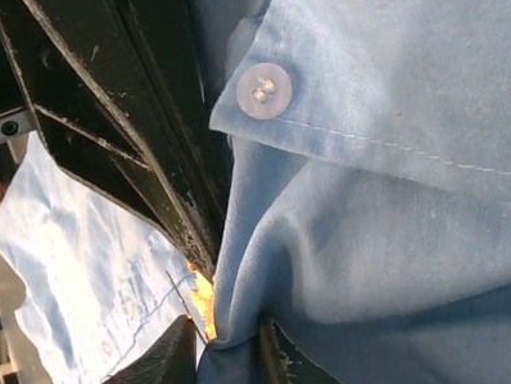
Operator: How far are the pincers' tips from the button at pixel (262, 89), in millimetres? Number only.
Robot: 70
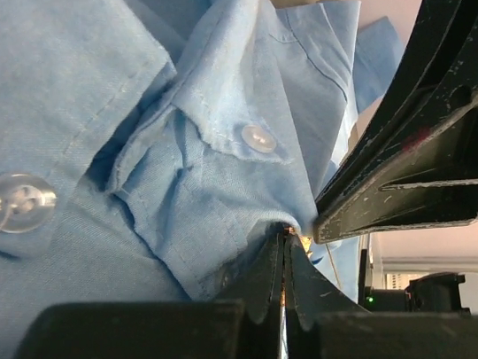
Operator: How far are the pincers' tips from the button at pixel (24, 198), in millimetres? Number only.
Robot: 101
